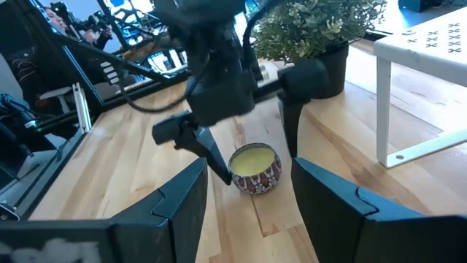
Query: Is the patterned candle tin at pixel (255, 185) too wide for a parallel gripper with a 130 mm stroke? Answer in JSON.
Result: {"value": false}
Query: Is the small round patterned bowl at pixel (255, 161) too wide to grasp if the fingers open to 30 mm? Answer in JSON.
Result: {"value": true}
